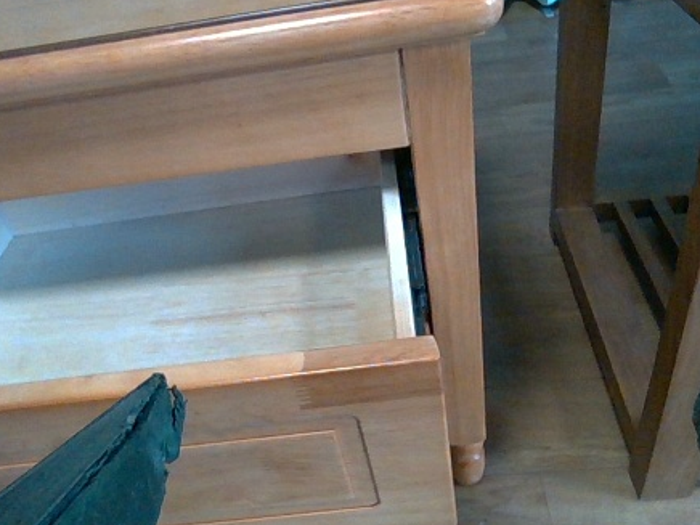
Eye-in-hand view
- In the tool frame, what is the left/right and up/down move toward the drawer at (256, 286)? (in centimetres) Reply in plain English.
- The gripper should go 9.1 centimeters to the left and 18.8 centimeters down.
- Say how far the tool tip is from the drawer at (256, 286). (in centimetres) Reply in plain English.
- Something like 37.6 centimeters.
